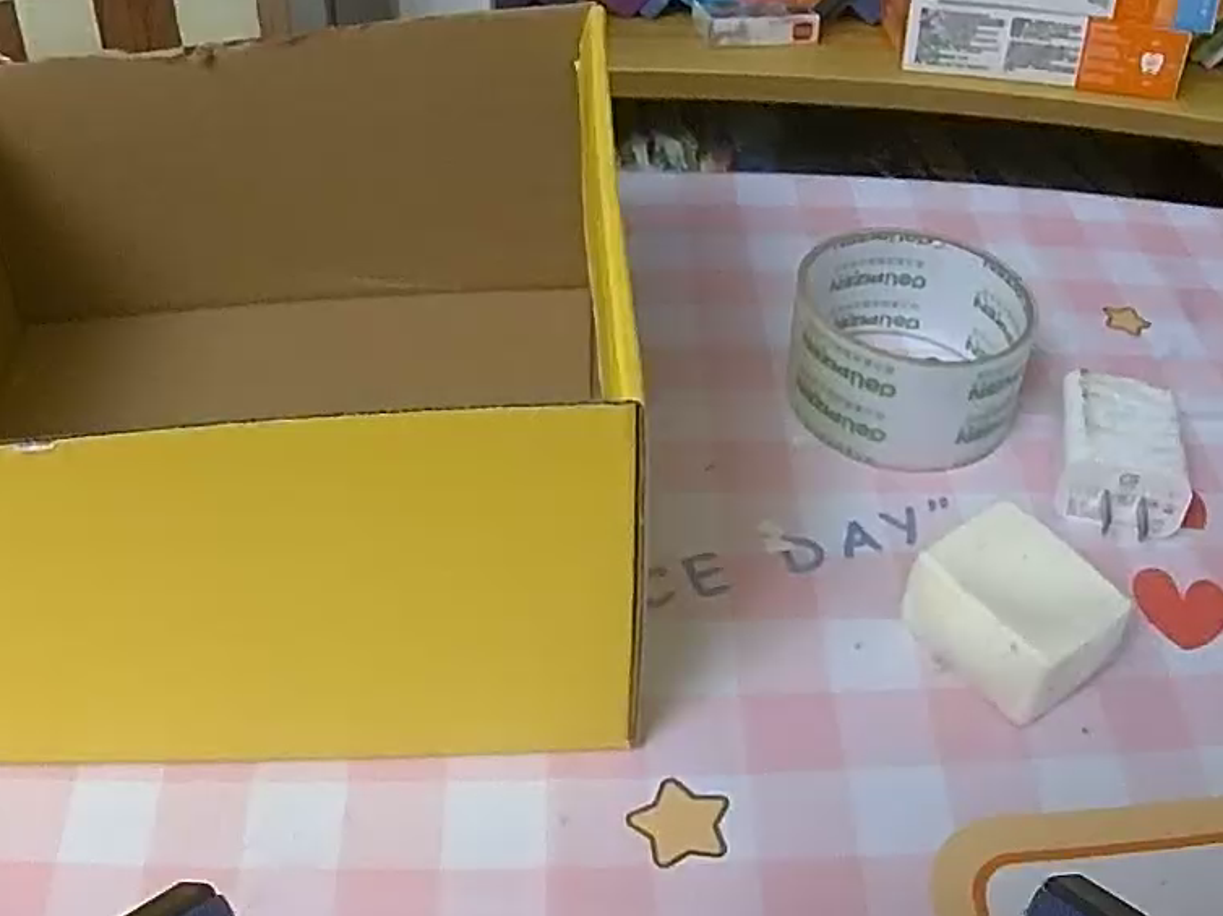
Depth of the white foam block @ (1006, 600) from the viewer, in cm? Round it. 32 centimeters.
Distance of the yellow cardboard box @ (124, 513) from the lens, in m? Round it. 0.24 meters.
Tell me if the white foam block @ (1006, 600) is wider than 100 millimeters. No.
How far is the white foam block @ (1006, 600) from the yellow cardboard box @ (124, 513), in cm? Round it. 22 centimeters.
